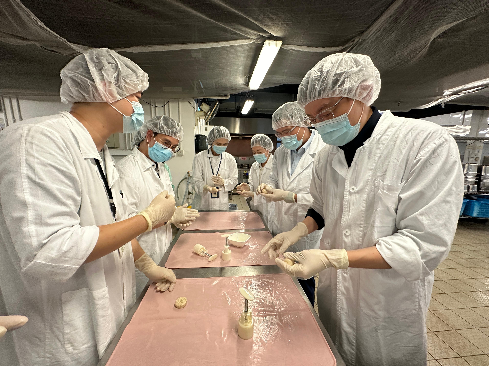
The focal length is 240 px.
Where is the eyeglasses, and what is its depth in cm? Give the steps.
Pixel: (322, 115)
Edge pixels: (306, 125), (344, 97)
Span in the image = √((344 - 306)² + (125 - 97)²) = 47 px
Actual span ≈ 15.4 cm
Depth = focal length × actual span / span in the image = 240 × 15.4 / 47 = 78.6 cm
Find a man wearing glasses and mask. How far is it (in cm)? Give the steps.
Pixel: (292, 182)
Edge pixels: (289, 103), (313, 305)
Span in the image = √((313 - 289)² + (305 - 103)²) = 203 px
Actual span ≈ 120.0 cm
Depth = focal length × actual span / span in the image = 240 × 120.0 / 203 = 141.9 cm
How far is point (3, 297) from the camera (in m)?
0.618
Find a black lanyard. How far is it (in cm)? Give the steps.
Pixel: (106, 187)
Edge pixels: (97, 159), (115, 219)
Span in the image = √((115 - 97)² + (219 - 159)²) = 63 px
Actual span ≈ 19.6 cm
Depth = focal length × actual span / span in the image = 240 × 19.6 / 63 = 74.7 cm
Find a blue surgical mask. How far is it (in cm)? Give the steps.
Pixel: (338, 129)
Edge pixels: (321, 135), (359, 122)
Span in the image = √((359 - 321)² + (135 - 122)²) = 40 px
Actual span ≈ 13.3 cm
Depth = focal length × actual span / span in the image = 240 × 13.3 / 40 = 79.8 cm
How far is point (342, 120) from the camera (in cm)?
76.9
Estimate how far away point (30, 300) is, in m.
0.618
